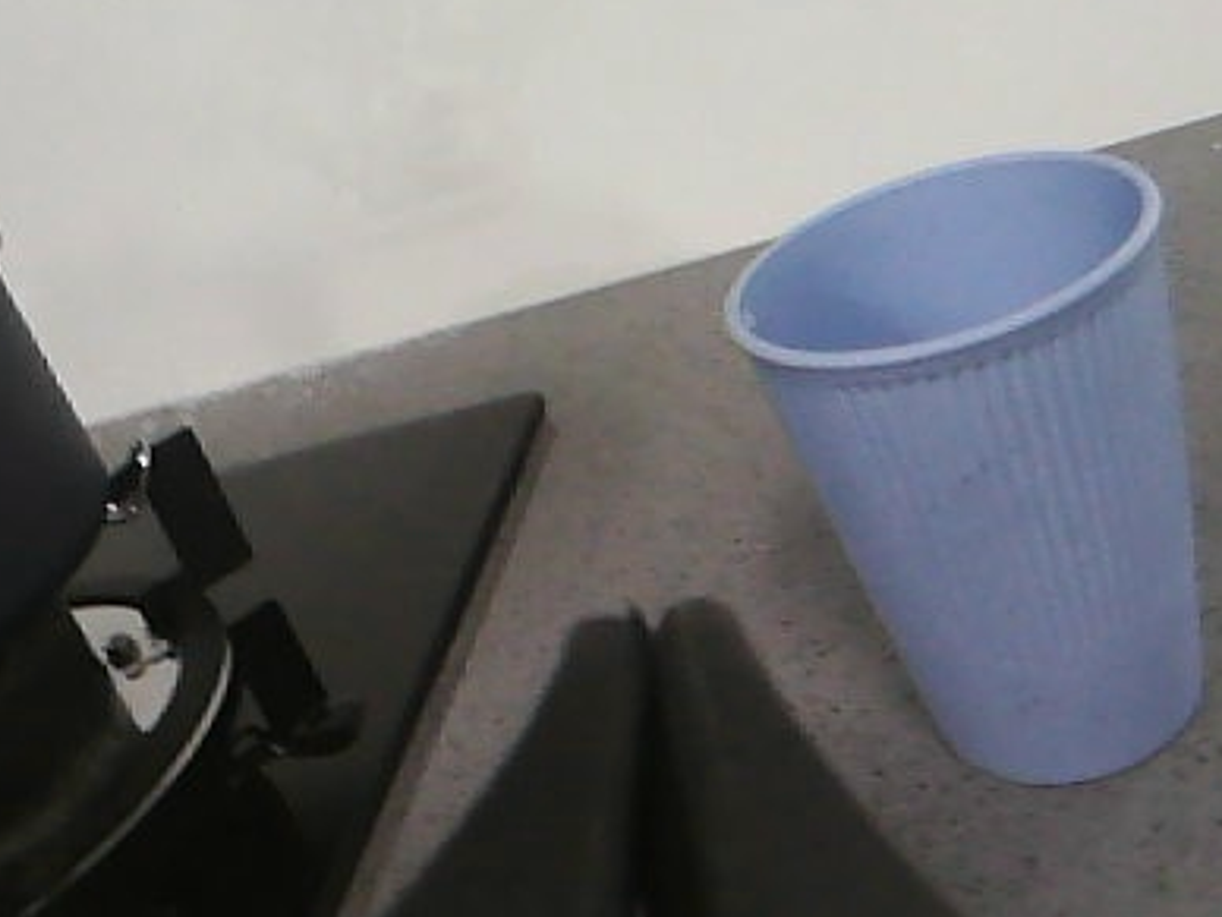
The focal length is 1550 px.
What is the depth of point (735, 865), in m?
0.074
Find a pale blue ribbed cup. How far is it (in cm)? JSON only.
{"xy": [965, 477], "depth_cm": 26.6}
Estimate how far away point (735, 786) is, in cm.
8.2
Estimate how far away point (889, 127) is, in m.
0.589
